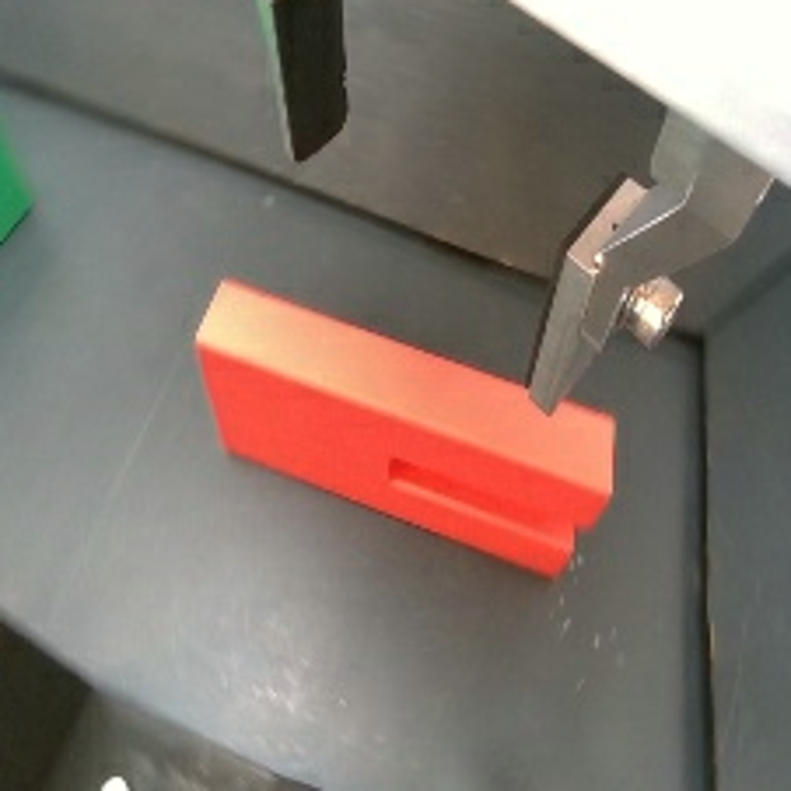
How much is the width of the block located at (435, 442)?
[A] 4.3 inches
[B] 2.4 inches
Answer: B
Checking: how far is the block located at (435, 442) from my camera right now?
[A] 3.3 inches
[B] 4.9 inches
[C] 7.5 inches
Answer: C
